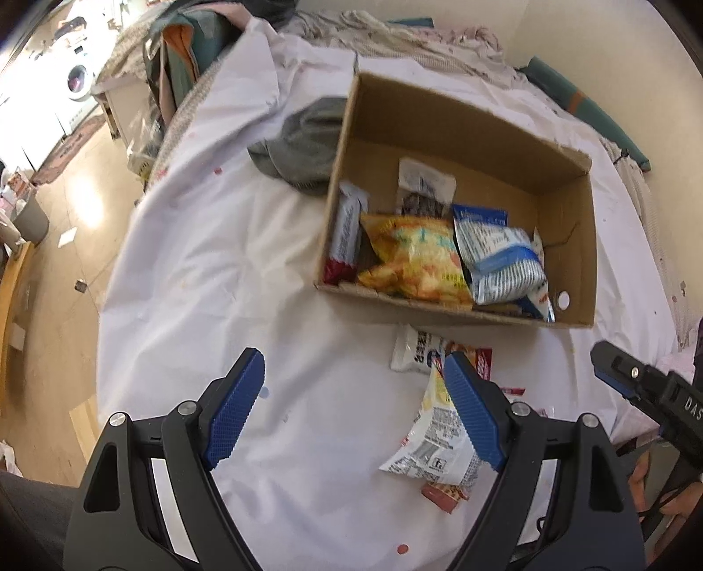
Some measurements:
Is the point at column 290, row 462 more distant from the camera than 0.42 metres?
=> no
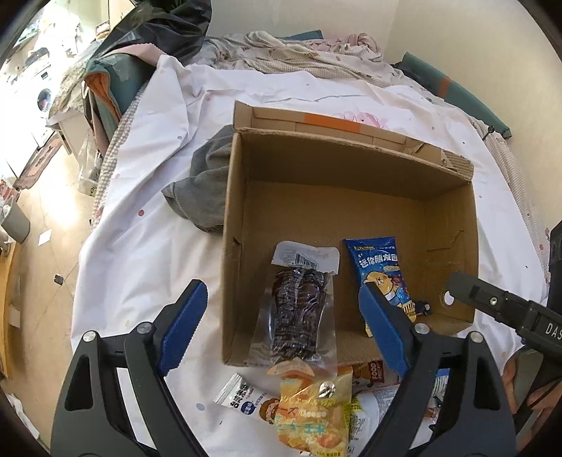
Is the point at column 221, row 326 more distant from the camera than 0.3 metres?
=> no
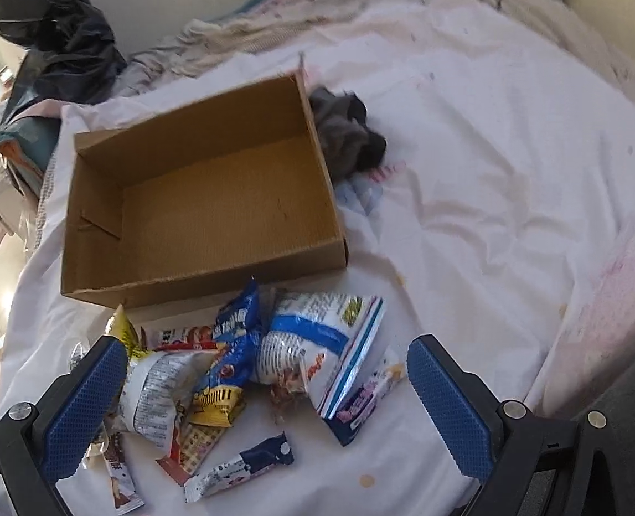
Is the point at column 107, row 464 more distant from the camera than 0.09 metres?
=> yes
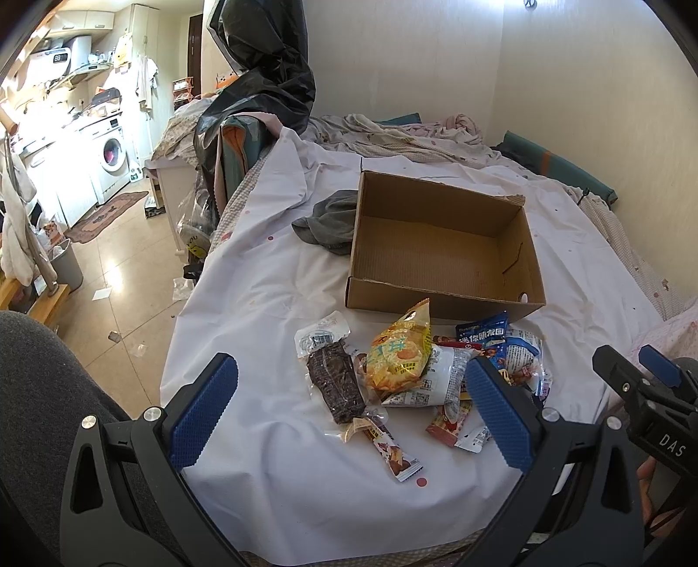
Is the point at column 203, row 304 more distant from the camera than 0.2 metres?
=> yes
